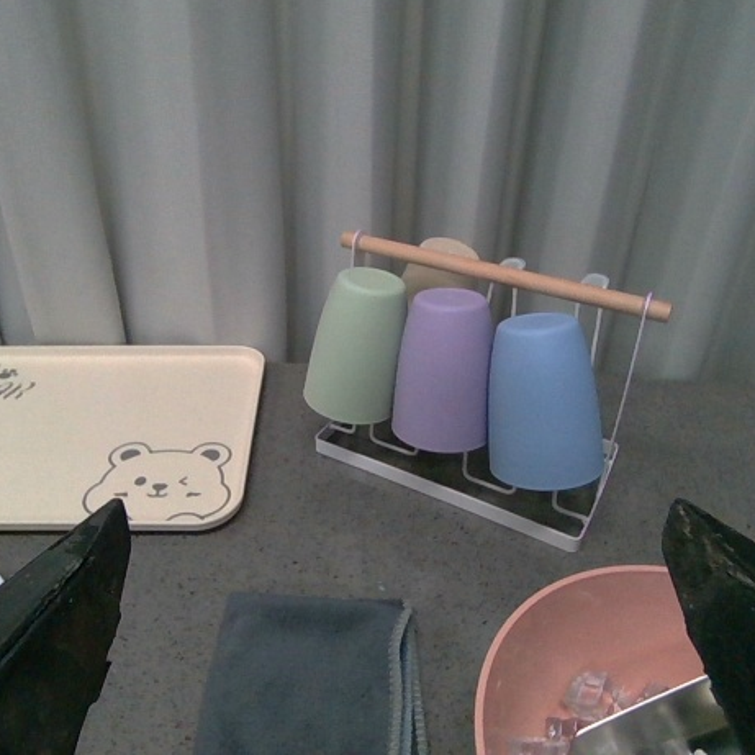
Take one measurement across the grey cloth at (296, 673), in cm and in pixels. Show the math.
True span: about 12.3 cm
Opposite edges: (208, 673), (420, 673)
Span in pixels = 420 - 208 = 212 px
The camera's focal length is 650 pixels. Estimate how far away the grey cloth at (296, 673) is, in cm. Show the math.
Distance from the camera = focal length * true span / span in pixels = 650 * 12.3 / 212 = 37.7 cm
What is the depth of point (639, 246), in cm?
67.5
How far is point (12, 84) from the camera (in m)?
0.563
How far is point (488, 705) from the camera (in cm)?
27.1
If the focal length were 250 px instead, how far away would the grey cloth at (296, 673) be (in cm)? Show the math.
Distance from the camera = focal length * true span / span in pixels = 250 * 12.3 / 212 = 14.5 cm
